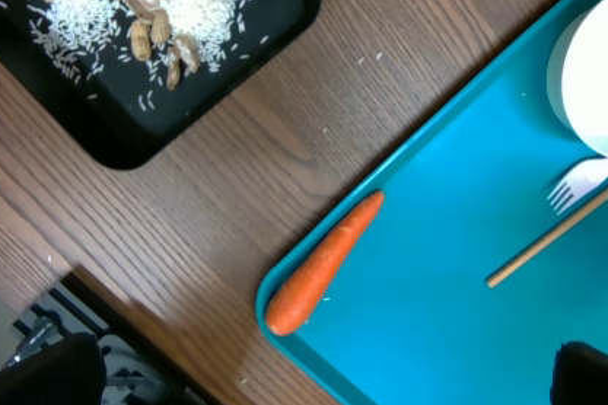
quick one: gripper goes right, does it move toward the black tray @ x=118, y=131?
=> no
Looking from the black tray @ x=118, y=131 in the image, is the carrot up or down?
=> down
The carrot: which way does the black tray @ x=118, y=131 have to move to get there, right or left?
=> right
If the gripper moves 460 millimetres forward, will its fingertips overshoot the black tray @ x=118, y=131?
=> yes
